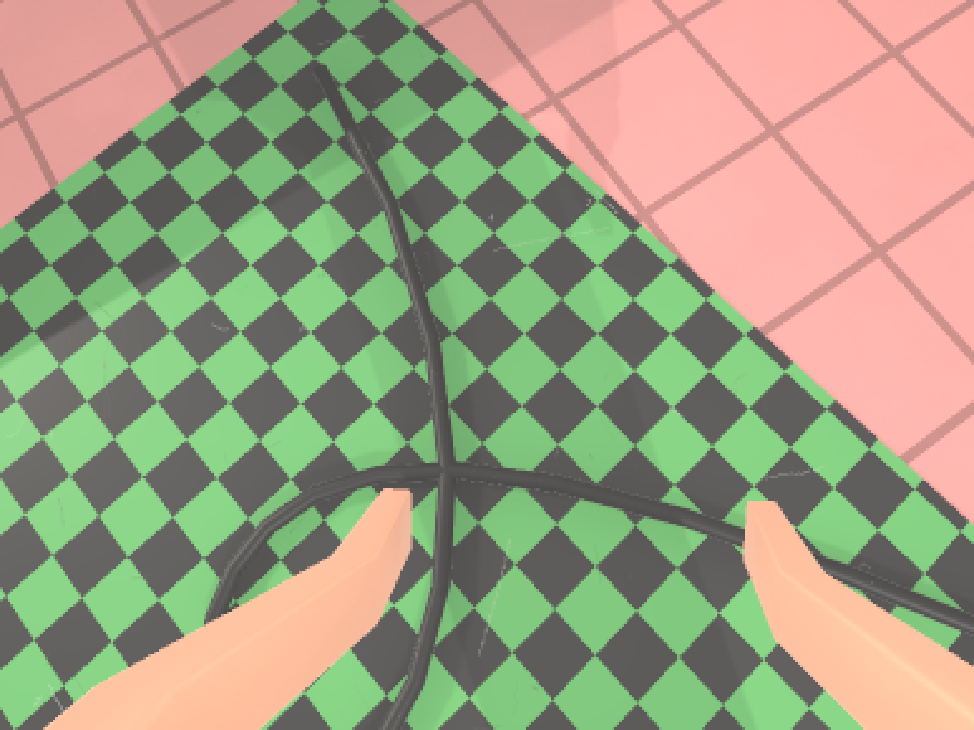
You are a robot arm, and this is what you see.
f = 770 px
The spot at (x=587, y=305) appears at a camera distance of 259 mm.
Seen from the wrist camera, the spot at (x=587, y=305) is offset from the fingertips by 2 mm to the right.
